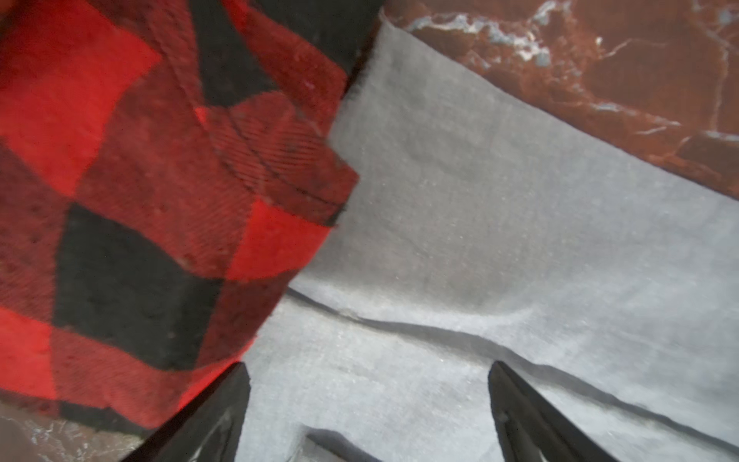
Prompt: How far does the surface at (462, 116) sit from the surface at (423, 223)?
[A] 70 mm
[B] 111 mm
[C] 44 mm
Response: C

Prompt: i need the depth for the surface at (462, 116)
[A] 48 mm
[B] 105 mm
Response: B

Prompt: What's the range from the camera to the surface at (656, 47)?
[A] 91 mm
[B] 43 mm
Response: A

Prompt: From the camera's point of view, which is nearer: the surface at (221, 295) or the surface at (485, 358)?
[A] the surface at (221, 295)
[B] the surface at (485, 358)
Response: A

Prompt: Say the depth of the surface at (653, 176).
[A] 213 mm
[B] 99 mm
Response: B

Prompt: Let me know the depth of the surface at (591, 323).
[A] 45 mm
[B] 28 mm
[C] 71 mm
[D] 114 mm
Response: D

